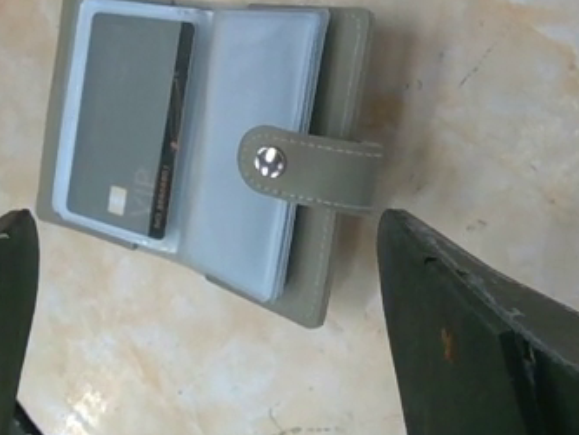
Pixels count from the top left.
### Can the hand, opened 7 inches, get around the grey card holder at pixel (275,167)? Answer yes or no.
Yes

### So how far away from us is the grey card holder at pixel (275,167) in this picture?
Roughly 8.9 inches

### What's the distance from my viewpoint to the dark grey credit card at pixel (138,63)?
Roughly 11.9 inches

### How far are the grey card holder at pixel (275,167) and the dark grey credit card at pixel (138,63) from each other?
Roughly 3.9 inches

